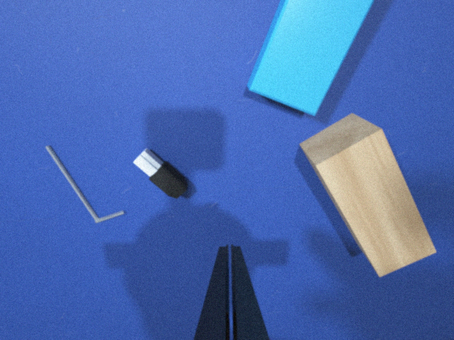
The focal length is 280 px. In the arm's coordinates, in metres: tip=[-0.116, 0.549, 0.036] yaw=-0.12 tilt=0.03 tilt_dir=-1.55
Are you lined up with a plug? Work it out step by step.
Plug: pixel (162, 174)
Spot straight below the gripper: (227, 168)
Offset right in the image ≈ -0.045 m
Offset up in the image ≈ 0.003 m
Image right, in the arm's axes = (cos(yaw), sin(yaw)) = (cos(-0.12), sin(-0.12)) = (0.993, -0.120)
Image up, in the arm's axes = (-sin(yaw), cos(yaw)) = (0.120, 0.993)
Move = offset right × image right + offset up × image up = -0.045 × (0.993, -0.120) + 0.003 × (0.120, 0.993) = (-0.044, 0.008) m
New position = tip + move = (-0.116, 0.549) + (-0.044, 0.008) = (-0.160, 0.557) m
Length of the move = √((-0.044)² + 0.008²) = 0.045 m
Lined up (within 0.02 m)? 0.045 ≥ 0.02, so no
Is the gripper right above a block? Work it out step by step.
Block: pixel (369, 193)
Spot straight below the gripper: (227, 168)
Offset right in the image ≈ 0.085 m
Offset up in the image ≈ -0.001 m
Image right, in the arm's axes = (cos(yaw), sin(yaw)) = (cos(-0.12), sin(-0.12)) = (0.993, -0.120)
Image up, in the arm's axes = (-sin(yaw), cos(yaw)) = (0.120, 0.993)
Move = offset right × image right + offset up × image up = 0.085 × (0.993, -0.120) + (-0.001) × (0.120, 0.993) = (0.084, -0.011) m
New position = tip + move = (-0.116, 0.549) + (0.084, -0.011) = (-0.032, 0.538) m
Length of the move = √(0.084² + (-0.011)²) = 0.085 m
Lined up (within 0.02 m)? 0.085 ≥ 0.02, so no
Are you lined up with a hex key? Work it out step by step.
Hex key: pixel (79, 191)
Spot straight below the gripper: (227, 168)
Offset right in the image ≈ -0.110 m
Offset up in the image ≈ -0.015 m
Image right, in the arm's axes = (cos(yaw), sin(yaw)) = (cos(-0.12), sin(-0.12)) = (0.993, -0.120)
Image up, in the arm's axes = (-sin(yaw), cos(yaw)) = (0.120, 0.993)
Move = offset right × image right + offset up × image up = -0.110 × (0.993, -0.120) + (-0.015) × (0.120, 0.993) = (-0.111, -0.002) m
New position = tip + move = (-0.116, 0.549) + (-0.111, -0.002) = (-0.227, 0.547) m
Length of the move = √((-0.111)² + (-0.002)²) = 0.111 m
Lined up (within 0.02 m)? 0.111 ≥ 0.02, so no
